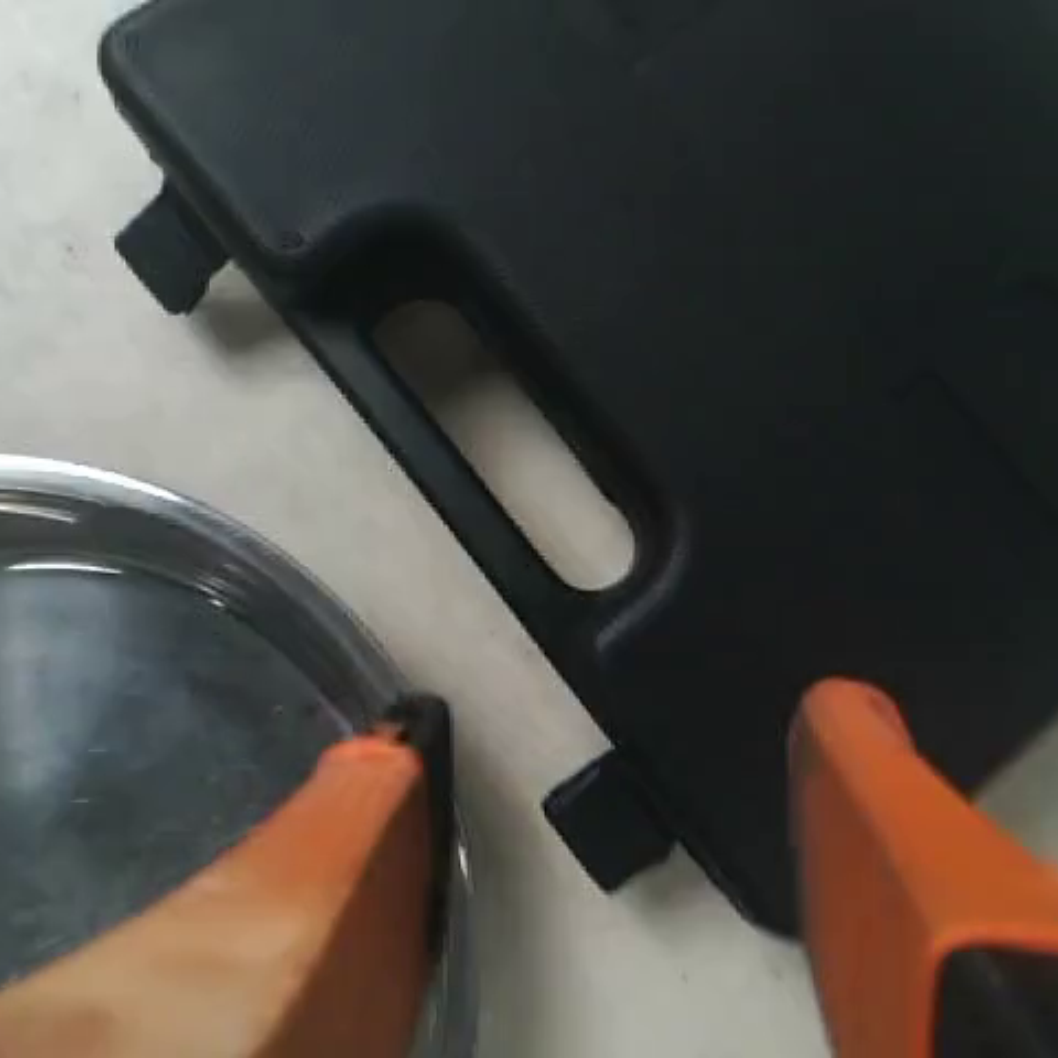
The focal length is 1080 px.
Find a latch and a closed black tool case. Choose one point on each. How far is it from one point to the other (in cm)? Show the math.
Latch: at (611, 821), depth ≈ 26.1 cm
Closed black tool case: at (854, 329), depth ≈ 25.9 cm
Difference across the image ≈ 13.1 cm
Depth difference = 26.1 - 25.9 = 0.2 cm
Straight-line distance = √(difference across the image² + depth difference²) = √(13.1² + 0.2²) = 13.1 cm
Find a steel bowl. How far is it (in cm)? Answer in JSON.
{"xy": [131, 750], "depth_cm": 28.4}
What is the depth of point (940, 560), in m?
0.250
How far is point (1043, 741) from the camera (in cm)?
30.4
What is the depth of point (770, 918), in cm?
23.8
